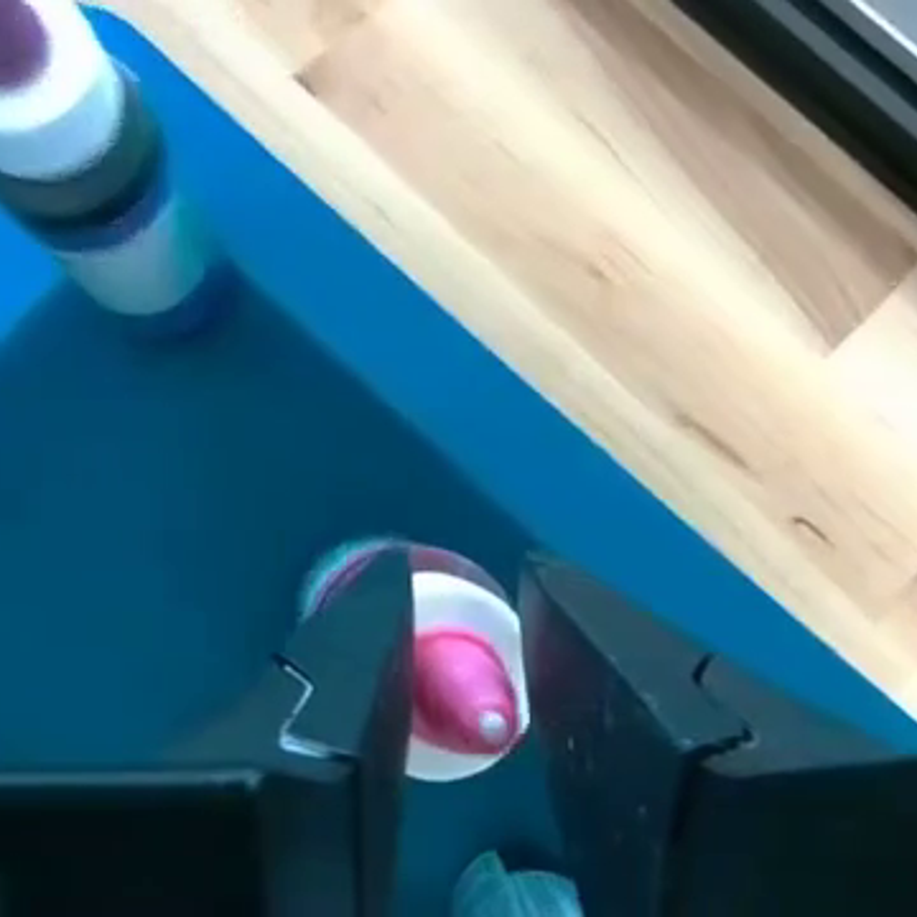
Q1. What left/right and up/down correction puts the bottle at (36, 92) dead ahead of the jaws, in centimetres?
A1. left by 6.8 cm and up by 6.4 cm

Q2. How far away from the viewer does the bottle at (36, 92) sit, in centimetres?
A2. 12.8 cm

